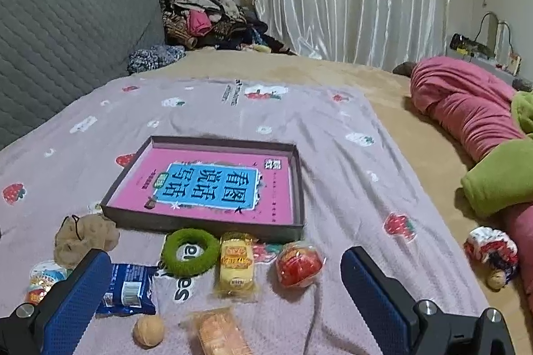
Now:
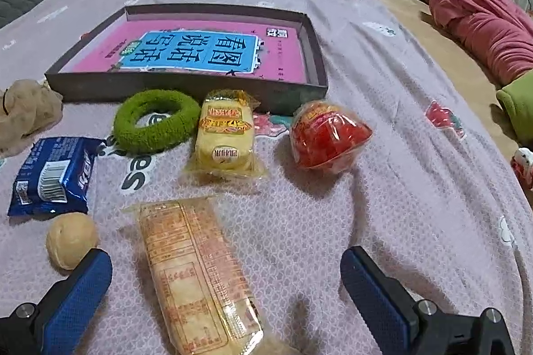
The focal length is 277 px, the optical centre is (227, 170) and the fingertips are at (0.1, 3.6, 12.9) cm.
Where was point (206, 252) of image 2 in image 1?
[229, 335]
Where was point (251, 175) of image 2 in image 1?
[252, 291]
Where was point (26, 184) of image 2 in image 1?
[111, 295]
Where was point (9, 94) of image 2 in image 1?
[80, 224]
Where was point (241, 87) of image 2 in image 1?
[245, 230]
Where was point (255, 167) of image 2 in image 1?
[254, 286]
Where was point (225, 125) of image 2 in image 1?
[237, 261]
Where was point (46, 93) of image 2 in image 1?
[109, 225]
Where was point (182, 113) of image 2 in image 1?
[208, 250]
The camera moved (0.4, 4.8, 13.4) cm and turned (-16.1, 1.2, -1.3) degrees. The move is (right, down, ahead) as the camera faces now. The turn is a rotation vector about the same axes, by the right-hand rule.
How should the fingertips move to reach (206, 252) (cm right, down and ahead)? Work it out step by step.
In image 1: (229, 335)
Lens distortion: noticeable, but triangulation still works here
With the camera's turn undone = (229, 335) rotated by (16.1, -1.2, 1.3) degrees = (221, 243)
Shift in x = 221 − 206 = 15 px
Pixels from centre = 221 − 227 = -6 px
Depth = (focal length × move right − pixels from centre × move ahead) / shift = (277 × 0.4 − (-6) × 13.4) / 15 = (110.8 − (-80.4)) / 15 = 191.2 / 15 = 12.7 cm
Right of the camera = (x − centre x) × depth / focal length = (206 − 227) × 12.7 / 277 = -1.0 cm
Down from the camera = (y − centre y) × depth / focal length = (252 − 170) × 12.7 / 277 = 3.8 cm
From the fingertips = (right, down, depth) − fingertips = (-1.0, 3.8, 12.7) − (0.1, 3.6, 12.9) = (-1.1, 0.2, -0.2) cm
Would the fingertips close on that exact spot? yes
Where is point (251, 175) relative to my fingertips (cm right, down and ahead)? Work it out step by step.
In image 1: (252, 291)
Lens distortion: too large to triangulate
Estimated depth ≈ 18.1 cm
Right of the camera = (x − centre x) × depth / focal length = (251 − 227) × 18.1 / 277 = 1.6 cm
Down from the camera = (y − centre y) × depth / focal length = (175 − 170) × 18.1 / 277 = 0.3 cm
From the fingertips = (right, down, depth) − fingertips = (1.6, 0.3, 18.1) − (0.1, 3.6, 12.9) = (1.5, -3.3, 5.2) cm
Would the fingertips close on that exact spot? no
